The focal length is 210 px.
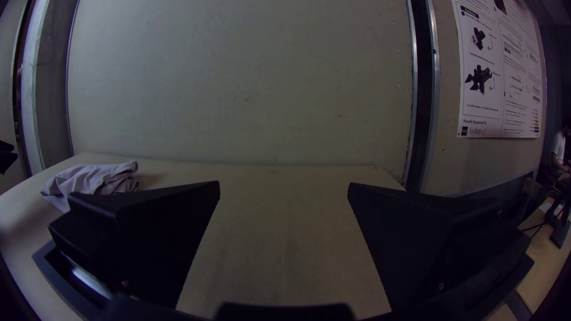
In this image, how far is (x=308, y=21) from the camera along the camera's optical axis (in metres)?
0.500

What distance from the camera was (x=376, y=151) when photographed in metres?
0.564

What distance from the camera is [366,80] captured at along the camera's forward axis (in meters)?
0.527

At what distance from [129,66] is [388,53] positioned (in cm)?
84.7

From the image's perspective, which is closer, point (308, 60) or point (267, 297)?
point (267, 297)

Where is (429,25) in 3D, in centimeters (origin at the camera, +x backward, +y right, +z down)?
(-46.8, 46.9, -35.7)

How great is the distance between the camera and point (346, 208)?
1.132 feet

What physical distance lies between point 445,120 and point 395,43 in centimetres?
30.3

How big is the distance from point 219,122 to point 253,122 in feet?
0.329

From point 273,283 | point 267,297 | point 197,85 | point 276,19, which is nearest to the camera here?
point 267,297

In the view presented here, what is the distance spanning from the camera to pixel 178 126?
575 mm

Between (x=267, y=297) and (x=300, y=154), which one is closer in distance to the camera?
(x=267, y=297)

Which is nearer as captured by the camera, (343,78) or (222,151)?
(343,78)

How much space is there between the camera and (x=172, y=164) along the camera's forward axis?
538mm

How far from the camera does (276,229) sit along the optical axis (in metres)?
0.293

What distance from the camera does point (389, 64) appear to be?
1.683 ft

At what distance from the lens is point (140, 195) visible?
56mm

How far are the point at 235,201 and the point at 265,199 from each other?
0.190ft

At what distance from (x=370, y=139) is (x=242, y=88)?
1.287ft

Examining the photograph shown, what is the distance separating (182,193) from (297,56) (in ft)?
1.687

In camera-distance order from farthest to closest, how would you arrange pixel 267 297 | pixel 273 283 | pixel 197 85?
pixel 197 85 > pixel 273 283 > pixel 267 297

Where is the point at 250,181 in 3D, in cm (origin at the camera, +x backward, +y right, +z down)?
(-46.4, -7.8, 10.6)

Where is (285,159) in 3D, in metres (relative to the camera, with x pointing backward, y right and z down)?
(-0.578, 0.002, 0.067)
